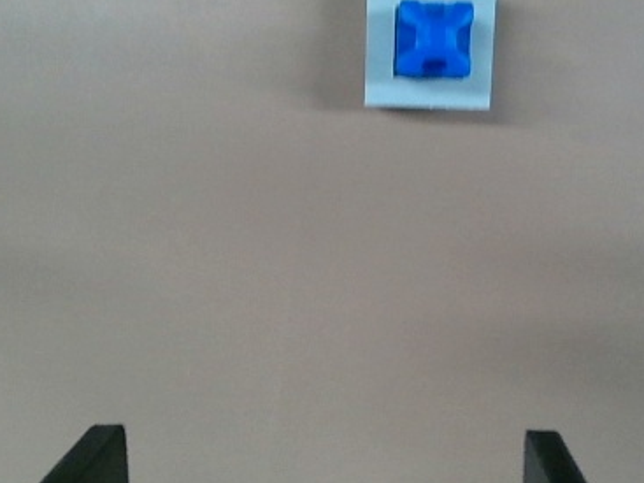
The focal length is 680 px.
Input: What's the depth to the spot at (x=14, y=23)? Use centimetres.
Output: roughly 56.4 cm
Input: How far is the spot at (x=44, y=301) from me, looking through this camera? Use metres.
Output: roughly 0.623 m
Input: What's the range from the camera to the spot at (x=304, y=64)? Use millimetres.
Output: roughly 552 mm
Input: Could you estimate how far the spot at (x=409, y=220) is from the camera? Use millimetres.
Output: roughly 577 mm
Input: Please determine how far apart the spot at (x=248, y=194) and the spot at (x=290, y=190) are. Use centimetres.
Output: roughly 3.6 cm
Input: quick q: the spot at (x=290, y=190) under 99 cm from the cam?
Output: yep
